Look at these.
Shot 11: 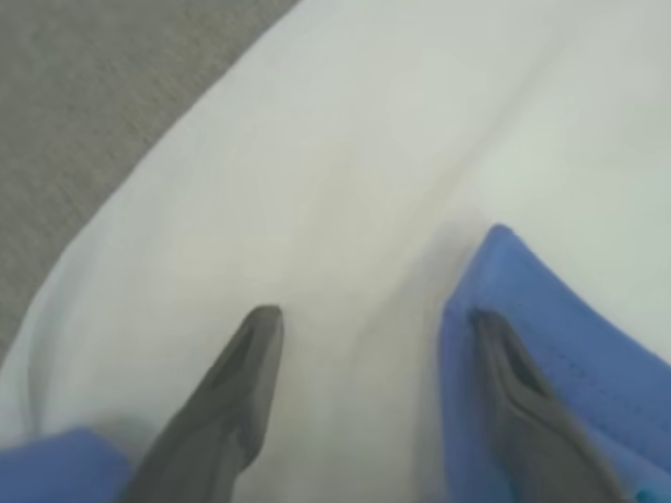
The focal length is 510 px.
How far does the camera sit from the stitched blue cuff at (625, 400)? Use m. about 0.091 metres
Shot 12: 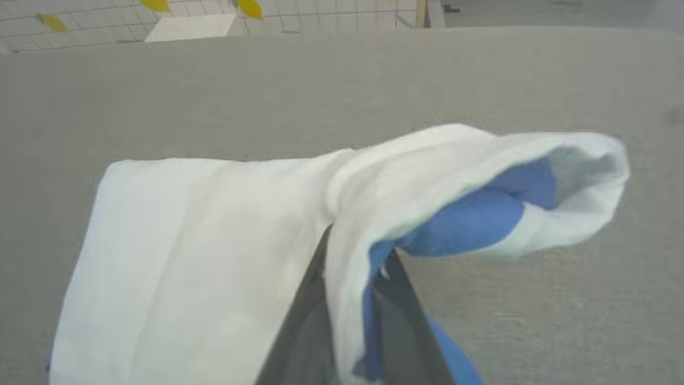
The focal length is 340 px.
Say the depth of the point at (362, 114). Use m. about 0.302 metres
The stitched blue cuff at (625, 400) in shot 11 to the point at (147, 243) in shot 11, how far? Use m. about 0.104 metres
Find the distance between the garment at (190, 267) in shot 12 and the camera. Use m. about 0.209 metres
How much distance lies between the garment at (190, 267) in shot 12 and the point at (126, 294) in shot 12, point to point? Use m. about 0.046 metres
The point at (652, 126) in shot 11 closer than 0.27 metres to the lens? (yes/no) yes
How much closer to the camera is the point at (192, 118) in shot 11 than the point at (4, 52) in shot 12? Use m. 0.929 metres
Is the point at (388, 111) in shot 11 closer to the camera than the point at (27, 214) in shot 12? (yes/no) yes
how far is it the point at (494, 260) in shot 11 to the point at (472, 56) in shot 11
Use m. about 0.051 metres
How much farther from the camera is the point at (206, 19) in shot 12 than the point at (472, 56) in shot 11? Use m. 0.765 metres
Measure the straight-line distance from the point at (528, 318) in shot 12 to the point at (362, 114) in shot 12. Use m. about 0.199 metres
